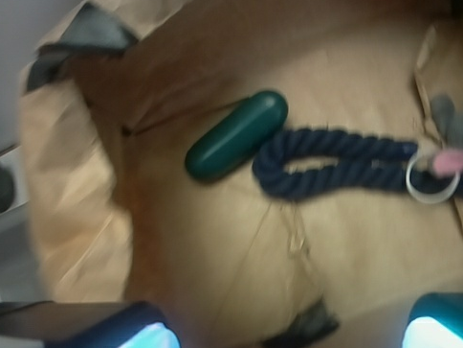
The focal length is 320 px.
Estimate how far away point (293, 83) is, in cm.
21.0
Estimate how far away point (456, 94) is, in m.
0.20
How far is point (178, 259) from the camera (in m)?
0.21
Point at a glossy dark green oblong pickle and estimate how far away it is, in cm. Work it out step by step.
Position in the image: (254, 121)
Edge pixels: (192, 176), (283, 97)
Span in pixels = sqrt((283 - 192)**2 + (176 - 97)**2) = 121 px
True span ~ 7.3 cm
Depth = focal length * true span / span in pixels = 320 * 7.3 / 121 = 19.3 cm
